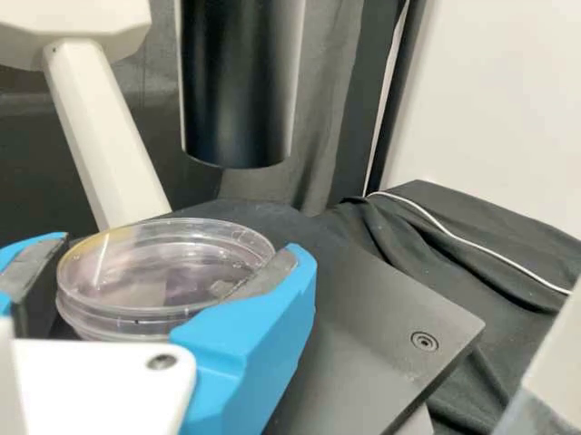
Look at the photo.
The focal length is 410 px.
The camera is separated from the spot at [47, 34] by 9.8 inches.
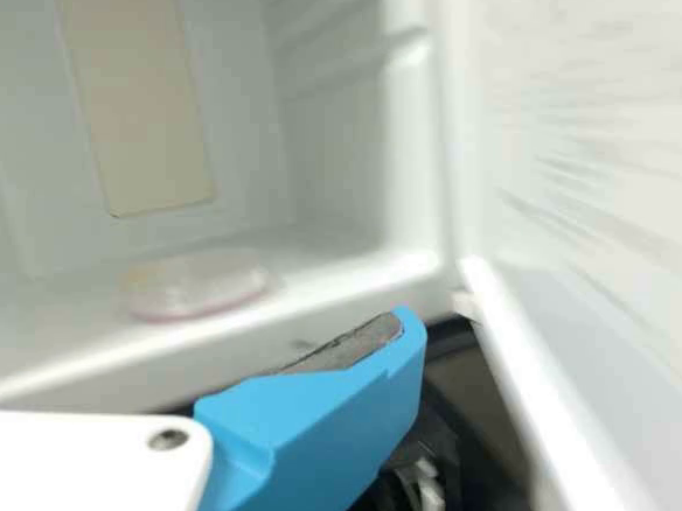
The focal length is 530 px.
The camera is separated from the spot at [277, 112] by 20.0 inches.
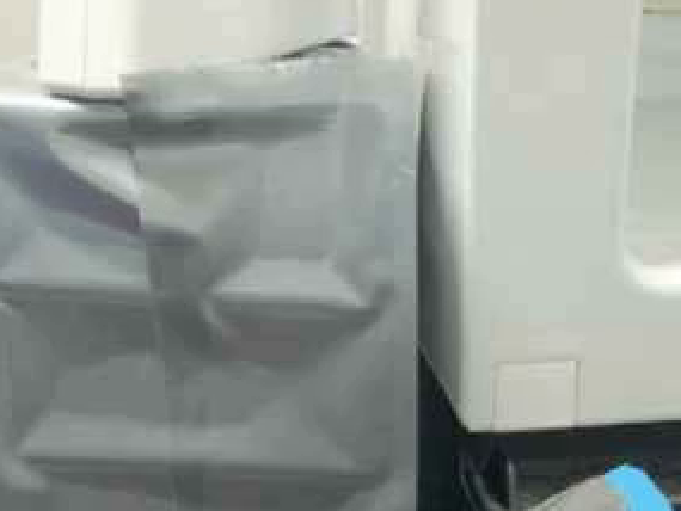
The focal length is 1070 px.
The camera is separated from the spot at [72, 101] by 7.7 inches.
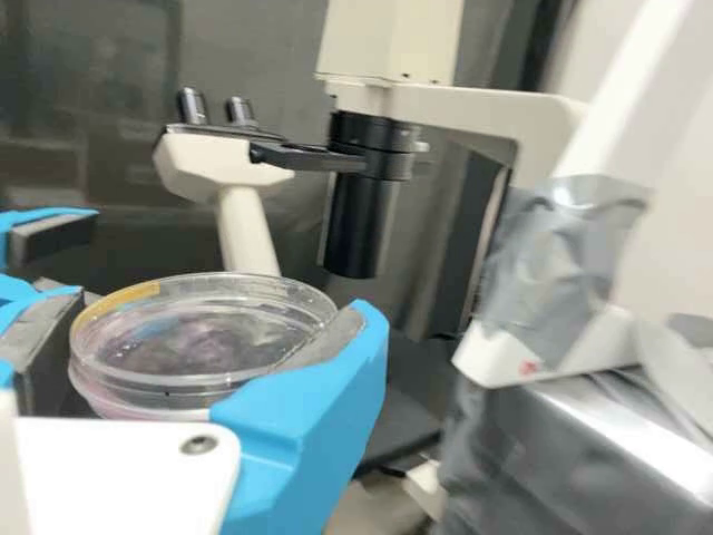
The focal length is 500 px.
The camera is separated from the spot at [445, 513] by 9.1 inches.
